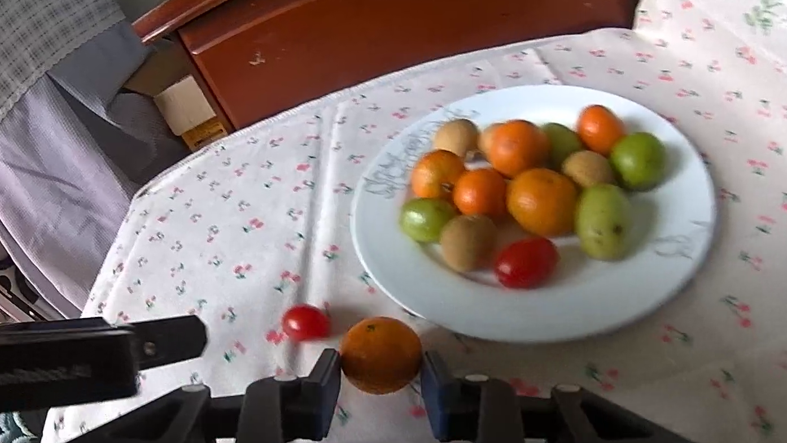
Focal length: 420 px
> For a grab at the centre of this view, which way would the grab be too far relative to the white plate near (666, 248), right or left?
left
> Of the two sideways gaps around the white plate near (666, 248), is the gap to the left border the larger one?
yes
